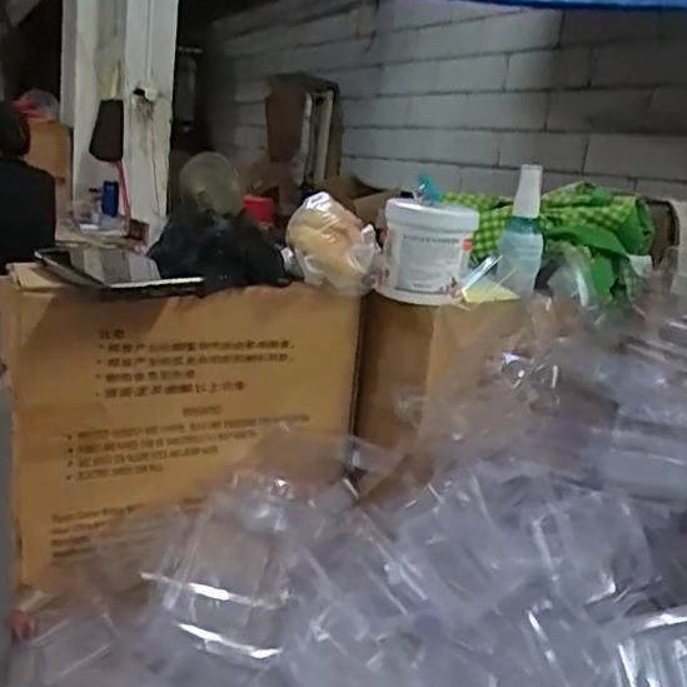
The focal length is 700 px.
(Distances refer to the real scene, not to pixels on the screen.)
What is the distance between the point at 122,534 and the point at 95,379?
0.134 meters

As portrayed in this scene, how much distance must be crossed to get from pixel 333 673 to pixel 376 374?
264 millimetres

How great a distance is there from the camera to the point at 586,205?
71.7 centimetres

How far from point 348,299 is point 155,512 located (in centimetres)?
24.3

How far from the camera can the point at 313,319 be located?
607 mm

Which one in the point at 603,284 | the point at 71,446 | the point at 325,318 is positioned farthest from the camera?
the point at 603,284

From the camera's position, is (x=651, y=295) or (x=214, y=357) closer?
(x=214, y=357)

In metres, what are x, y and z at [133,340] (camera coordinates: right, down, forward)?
(-0.161, -0.002, 0.538)

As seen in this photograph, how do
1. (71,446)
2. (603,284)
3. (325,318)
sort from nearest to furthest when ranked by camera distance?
(71,446), (325,318), (603,284)

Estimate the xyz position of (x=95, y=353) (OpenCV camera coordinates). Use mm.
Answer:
(-188, 8, 533)

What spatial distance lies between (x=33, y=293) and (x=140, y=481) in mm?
174

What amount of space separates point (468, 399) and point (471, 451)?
7.2cm

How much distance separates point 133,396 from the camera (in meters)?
0.557

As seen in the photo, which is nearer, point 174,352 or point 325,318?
point 174,352

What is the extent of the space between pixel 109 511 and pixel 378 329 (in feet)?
0.898

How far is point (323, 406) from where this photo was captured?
0.632 m

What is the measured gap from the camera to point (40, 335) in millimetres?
515

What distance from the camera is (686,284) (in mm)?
699

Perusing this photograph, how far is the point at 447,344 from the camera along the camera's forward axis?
0.595 meters

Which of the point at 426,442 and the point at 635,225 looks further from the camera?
the point at 635,225

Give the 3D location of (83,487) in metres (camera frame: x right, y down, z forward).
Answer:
(-0.207, 0.114, 0.557)

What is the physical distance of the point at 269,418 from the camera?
61.2 cm

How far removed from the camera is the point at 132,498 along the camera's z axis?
1.886 ft
